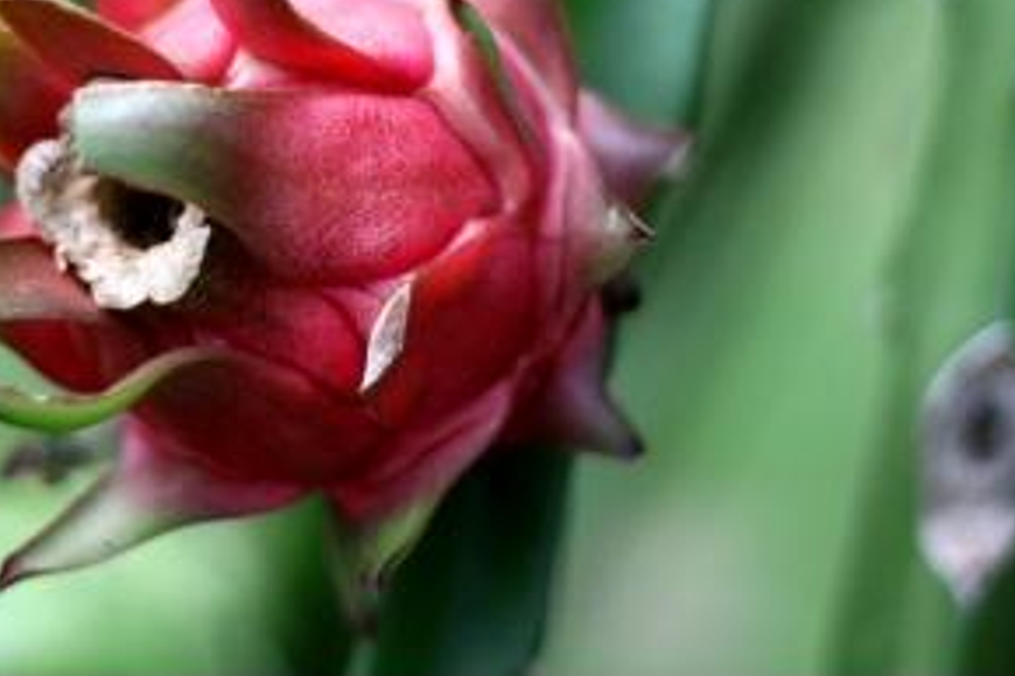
Q: the depth at the dried flower center at pixel <110, 229>?
A: 53.1cm
Q: Does the dragon fruit at pixel <264, 197> lie beyond 100cm of the camera? Return a boolean.
A: false
Q: Please report the distance between the lens and pixel <215, 404>.
A: 54.6cm
